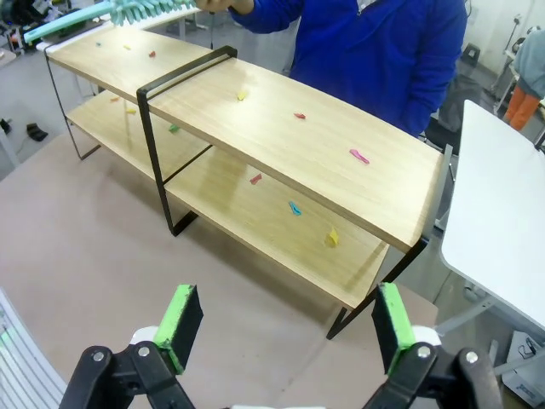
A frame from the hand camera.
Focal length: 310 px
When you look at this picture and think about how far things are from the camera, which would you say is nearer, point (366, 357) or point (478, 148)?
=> point (366, 357)
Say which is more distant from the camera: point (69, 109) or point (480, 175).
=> point (69, 109)
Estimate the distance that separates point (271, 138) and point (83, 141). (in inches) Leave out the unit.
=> 29.6
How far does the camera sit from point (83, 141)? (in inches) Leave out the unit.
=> 32.1
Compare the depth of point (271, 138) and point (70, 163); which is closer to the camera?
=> point (271, 138)
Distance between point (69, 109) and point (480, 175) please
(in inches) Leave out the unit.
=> 112.4
